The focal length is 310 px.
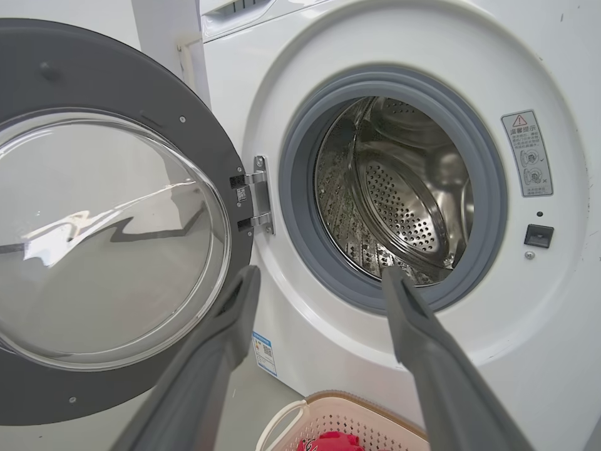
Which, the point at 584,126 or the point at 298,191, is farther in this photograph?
the point at 298,191

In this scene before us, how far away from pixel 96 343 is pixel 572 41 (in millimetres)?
620

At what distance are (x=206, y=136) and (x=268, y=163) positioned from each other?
10.8 cm

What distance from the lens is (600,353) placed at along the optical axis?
0.27m

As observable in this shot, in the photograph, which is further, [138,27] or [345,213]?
[138,27]

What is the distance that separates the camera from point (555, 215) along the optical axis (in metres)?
0.28

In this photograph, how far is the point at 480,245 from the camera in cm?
33.7

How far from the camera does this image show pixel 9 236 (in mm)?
354

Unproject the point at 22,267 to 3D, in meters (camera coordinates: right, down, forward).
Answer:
(-0.332, 0.049, 0.364)

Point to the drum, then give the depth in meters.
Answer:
(399, 206), 0.799 meters

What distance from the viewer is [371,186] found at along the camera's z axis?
0.84 meters

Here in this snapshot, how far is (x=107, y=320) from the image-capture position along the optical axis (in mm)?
431

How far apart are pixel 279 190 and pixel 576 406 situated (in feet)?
1.58

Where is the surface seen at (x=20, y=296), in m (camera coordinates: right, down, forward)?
(-0.340, 0.086, 0.368)

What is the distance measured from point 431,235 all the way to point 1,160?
2.574 feet

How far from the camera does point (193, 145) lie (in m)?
0.47

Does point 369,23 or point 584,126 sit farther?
point 369,23

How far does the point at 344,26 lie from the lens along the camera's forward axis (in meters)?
0.38
